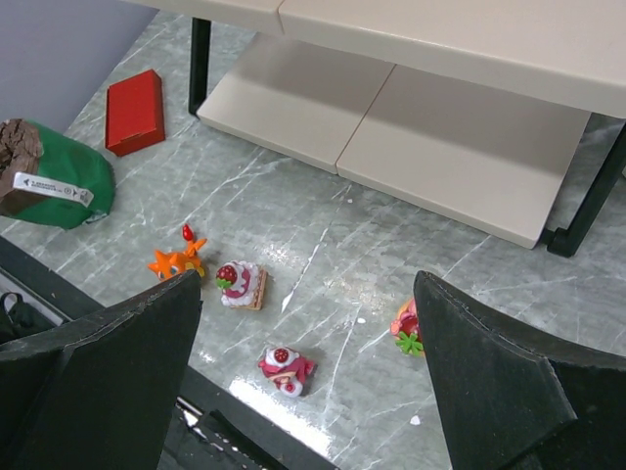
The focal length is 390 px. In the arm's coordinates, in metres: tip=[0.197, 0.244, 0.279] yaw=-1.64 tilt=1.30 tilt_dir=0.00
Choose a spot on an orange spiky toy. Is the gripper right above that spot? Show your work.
Orange spiky toy: at (172, 263)
Where the gripper would land: (388, 354)
Error right in the image ≈ -0.221 m
Error up in the image ≈ 0.095 m
Image right, in the arm's axes = (cos(yaw), sin(yaw)) = (cos(-1.64), sin(-1.64)) = (-0.069, -0.998)
Image up, in the arm's axes = (-sin(yaw), cos(yaw)) = (0.998, -0.069)
Move = error right × image right + error up × image up = -0.221 × (-0.069, -0.998) + 0.095 × (0.998, -0.069) = (0.110, 0.214) m
Target = tip + move = (0.197, 0.244) + (0.110, 0.214) = (0.307, 0.458) m
Distance to move = √(0.110² + 0.214²) = 0.241 m
Lined up (within 0.02 m)? 0.241 ≥ 0.02, so no
